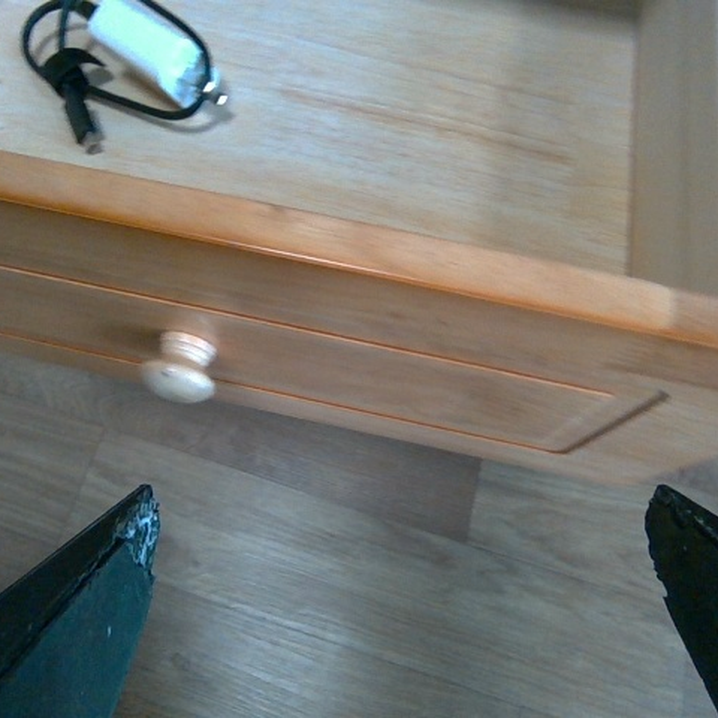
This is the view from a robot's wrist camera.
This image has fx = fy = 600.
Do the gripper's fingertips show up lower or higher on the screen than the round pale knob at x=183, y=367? The gripper's fingertips are lower in the image.
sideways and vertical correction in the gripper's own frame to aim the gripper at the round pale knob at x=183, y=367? Shift 60 mm left and 29 mm down.
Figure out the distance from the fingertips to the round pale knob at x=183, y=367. Close to 115 mm.
